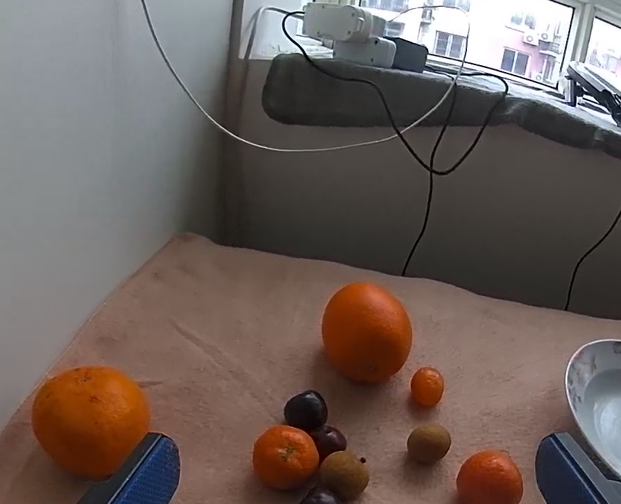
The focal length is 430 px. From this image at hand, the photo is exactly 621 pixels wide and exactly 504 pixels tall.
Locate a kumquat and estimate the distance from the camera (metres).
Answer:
(426, 385), 0.274 metres

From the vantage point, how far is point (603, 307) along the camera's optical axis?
1.706ft

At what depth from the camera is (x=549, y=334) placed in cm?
36.0

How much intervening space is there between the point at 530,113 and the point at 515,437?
14.90 inches

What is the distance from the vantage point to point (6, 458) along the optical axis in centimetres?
19.6

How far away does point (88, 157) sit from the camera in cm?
28.7

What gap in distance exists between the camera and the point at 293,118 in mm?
517

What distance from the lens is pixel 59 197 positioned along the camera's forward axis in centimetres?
26.3

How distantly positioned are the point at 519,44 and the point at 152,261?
1206mm

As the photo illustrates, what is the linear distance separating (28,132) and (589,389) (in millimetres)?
441

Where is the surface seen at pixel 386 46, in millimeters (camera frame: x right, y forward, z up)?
(88, 489, 262)

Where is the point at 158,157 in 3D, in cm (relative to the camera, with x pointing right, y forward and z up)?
(-15.0, 39.7, 9.6)

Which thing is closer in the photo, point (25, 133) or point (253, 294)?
point (25, 133)

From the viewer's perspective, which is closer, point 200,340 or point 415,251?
point 200,340

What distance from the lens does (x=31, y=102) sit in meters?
0.213

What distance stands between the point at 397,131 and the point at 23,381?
1.494ft

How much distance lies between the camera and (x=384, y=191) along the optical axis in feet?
1.734
